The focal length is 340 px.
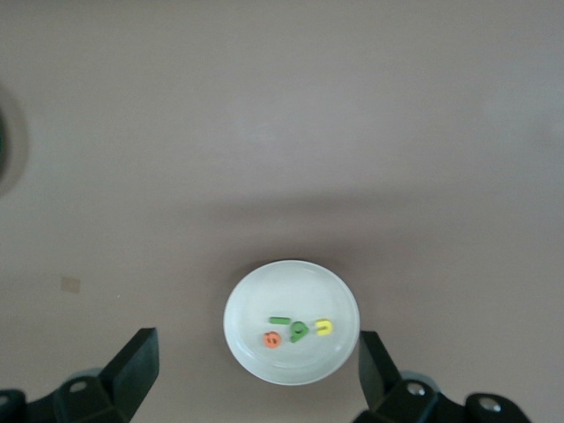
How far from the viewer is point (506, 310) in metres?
0.519

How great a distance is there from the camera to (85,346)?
54.1 cm

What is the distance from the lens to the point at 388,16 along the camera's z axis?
46.0cm

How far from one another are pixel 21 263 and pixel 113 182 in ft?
0.647

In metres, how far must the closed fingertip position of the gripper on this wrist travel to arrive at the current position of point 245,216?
0.348

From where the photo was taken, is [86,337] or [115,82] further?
[86,337]

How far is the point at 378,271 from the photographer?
1.684 ft

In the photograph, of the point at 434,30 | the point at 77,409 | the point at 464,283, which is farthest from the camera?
the point at 464,283

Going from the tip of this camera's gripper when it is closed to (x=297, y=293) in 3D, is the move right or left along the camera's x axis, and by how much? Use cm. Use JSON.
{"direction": "right", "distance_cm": 3.1}

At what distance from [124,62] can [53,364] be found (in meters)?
0.486

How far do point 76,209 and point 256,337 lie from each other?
1.097ft

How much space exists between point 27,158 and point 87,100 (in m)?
0.127

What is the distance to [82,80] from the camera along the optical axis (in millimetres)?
479

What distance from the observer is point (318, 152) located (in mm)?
489

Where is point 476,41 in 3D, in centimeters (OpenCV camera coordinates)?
(26.3, -23.4, 46.2)

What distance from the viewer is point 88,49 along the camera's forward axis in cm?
47.2

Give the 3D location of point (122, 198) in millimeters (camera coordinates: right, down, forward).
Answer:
(-239, -21, 504)

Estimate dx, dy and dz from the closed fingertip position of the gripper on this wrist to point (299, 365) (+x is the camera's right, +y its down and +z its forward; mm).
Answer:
(34, 177, 364)

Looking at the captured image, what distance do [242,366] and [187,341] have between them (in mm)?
98

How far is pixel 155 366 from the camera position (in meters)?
0.146

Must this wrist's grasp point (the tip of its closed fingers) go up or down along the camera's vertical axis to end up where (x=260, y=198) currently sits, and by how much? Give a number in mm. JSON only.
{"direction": "up", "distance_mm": 80}

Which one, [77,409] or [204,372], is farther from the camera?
[204,372]

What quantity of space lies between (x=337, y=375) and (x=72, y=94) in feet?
1.904

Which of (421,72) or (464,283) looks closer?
(421,72)

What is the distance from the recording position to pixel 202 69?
0.474 metres

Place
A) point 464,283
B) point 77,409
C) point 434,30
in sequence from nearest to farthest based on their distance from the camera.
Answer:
point 77,409 < point 434,30 < point 464,283

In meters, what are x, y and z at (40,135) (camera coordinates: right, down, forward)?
(-0.354, -0.113, 0.492)
